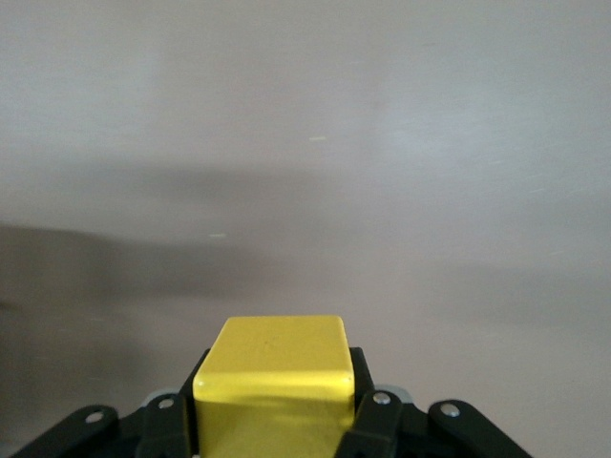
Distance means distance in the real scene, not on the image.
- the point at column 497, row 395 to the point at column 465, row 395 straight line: 3.4 cm
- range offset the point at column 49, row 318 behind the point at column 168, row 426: 29.5 cm
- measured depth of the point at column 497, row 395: 39.4 cm
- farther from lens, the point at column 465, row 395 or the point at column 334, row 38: the point at column 465, row 395
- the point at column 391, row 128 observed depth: 34.4 cm
